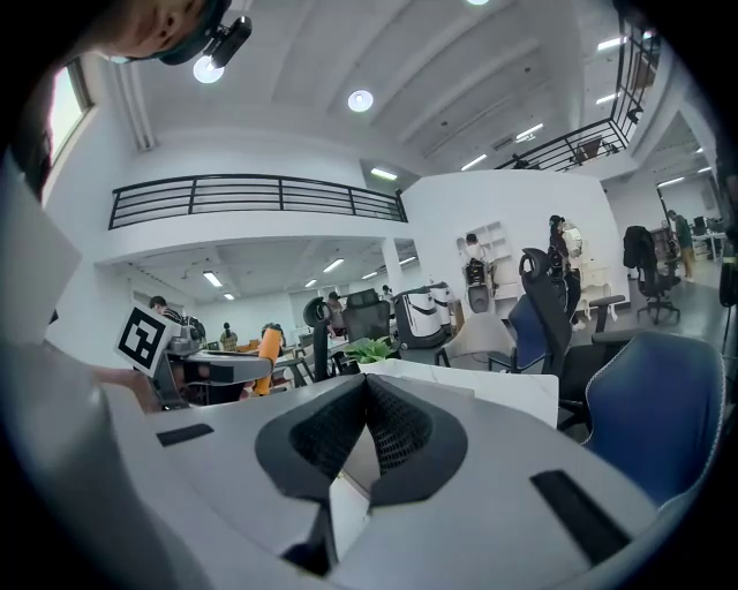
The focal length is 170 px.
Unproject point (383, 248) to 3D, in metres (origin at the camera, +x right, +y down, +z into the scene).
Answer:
(0.304, -0.969, 3.812)

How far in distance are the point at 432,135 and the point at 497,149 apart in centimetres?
265.3

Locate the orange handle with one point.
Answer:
(268,345)

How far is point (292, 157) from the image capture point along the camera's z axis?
2.971 m

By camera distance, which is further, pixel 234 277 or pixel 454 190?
pixel 234 277

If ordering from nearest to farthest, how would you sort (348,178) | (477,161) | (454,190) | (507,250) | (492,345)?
(492,345) < (507,250) < (454,190) < (348,178) < (477,161)

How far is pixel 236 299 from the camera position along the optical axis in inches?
220.64

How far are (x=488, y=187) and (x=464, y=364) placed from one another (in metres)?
3.089

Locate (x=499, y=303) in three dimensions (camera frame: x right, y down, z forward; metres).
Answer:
(2.354, 0.219, 2.720)

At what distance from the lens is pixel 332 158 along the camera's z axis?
3.557 m

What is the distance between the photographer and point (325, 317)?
1.065 meters

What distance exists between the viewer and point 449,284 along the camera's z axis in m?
3.451

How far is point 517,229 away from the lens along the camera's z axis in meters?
2.300

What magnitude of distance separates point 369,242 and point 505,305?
11.198 ft

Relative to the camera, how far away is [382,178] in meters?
5.269

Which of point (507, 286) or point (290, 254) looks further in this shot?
point (290, 254)

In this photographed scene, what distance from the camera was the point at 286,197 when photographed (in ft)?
9.079

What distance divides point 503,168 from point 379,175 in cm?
365.2
